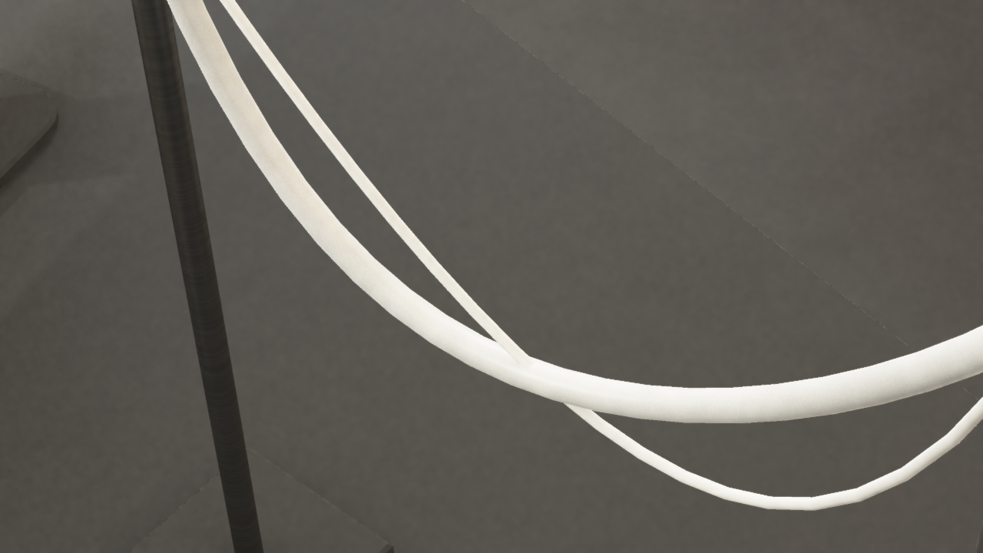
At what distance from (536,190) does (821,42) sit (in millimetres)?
1122

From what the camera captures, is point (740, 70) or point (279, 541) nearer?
point (279, 541)

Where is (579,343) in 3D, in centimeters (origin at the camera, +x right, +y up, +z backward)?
(4.5, -3.4, -111.2)

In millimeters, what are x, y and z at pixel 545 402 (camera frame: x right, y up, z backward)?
(27, -62, -1086)

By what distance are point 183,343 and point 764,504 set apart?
0.491 m

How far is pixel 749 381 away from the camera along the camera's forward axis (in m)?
1.092

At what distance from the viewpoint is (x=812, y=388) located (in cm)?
63.8

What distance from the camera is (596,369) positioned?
43.30 inches

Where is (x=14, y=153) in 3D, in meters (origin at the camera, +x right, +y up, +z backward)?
(-0.262, 0.068, -1.202)

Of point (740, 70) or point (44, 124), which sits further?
point (740, 70)

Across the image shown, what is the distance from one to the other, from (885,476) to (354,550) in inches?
16.25

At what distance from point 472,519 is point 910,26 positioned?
1.352 metres

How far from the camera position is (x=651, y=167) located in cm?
119.7

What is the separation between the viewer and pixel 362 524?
1022mm

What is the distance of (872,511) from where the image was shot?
1.036 meters

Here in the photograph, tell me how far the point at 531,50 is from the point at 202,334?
139.7cm

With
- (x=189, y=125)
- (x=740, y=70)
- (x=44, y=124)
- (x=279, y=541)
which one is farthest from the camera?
(x=740, y=70)

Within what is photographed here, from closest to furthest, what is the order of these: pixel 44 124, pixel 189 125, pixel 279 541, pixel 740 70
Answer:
pixel 189 125
pixel 279 541
pixel 44 124
pixel 740 70

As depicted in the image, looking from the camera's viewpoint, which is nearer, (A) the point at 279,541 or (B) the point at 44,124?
(A) the point at 279,541

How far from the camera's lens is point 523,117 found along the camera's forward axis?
1.226 meters

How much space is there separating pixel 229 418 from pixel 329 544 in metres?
0.113

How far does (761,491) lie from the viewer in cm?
104.6

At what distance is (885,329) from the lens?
1113 millimetres
